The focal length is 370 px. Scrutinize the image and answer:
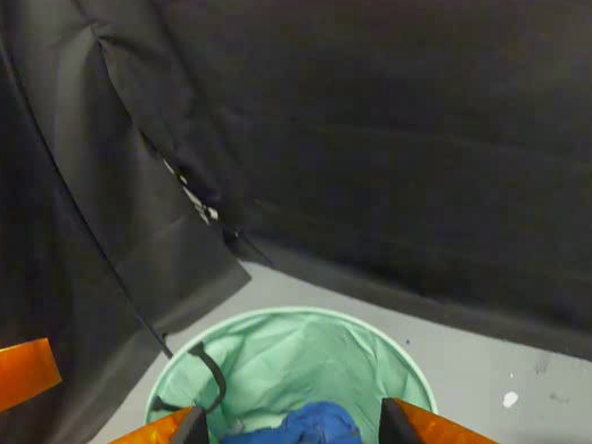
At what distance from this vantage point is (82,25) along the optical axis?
2.475 feet

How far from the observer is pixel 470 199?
2.328ft

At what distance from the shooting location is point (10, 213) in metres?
0.672

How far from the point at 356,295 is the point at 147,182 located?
629 mm

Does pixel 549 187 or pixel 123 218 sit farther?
pixel 123 218

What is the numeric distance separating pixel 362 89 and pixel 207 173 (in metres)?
0.495

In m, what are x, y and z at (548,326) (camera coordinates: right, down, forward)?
(0.655, 0.280, 0.742)

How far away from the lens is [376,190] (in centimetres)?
79.7

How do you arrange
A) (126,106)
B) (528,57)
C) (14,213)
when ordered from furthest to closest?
(126,106)
(14,213)
(528,57)

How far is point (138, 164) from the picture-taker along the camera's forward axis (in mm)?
861

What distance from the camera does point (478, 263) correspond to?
788 millimetres

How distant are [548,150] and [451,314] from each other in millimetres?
508

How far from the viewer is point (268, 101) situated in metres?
0.776

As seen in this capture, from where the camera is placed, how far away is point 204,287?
0.926 metres

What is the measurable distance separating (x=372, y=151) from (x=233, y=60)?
385 mm

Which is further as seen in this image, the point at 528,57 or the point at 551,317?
the point at 551,317

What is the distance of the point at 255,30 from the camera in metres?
0.678

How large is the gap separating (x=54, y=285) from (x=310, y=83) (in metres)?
0.820

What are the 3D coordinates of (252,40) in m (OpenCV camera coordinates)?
(-0.089, -0.448, 0.697)

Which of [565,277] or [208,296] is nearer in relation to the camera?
[565,277]

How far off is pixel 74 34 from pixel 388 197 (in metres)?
0.970

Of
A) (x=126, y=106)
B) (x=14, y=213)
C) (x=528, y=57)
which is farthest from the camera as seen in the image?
(x=126, y=106)

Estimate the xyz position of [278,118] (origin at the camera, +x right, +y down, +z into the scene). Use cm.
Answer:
(-3.8, -26.4, 79.2)
